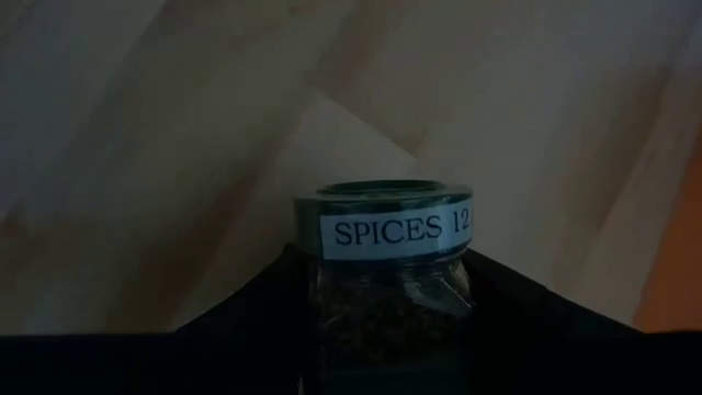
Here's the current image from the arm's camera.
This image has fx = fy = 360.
Seen from the camera, pixel (206, 145) lies at a depth of 11.1 centimetres.
Of pixel (414, 119) and pixel (179, 224), the more distant from the viewpoint is pixel (414, 119).
In camera coordinates, pixel (607, 33) has a depth of 15.7 centimetres.
From the camera's viewpoint, the closer of pixel (473, 33) and pixel (678, 285) is pixel (473, 33).
The distance from the camera to pixel (608, 292) is 16.0 centimetres.
The straight-line distance between pixel (414, 119) and pixel (473, 33) is 4.3 centimetres.
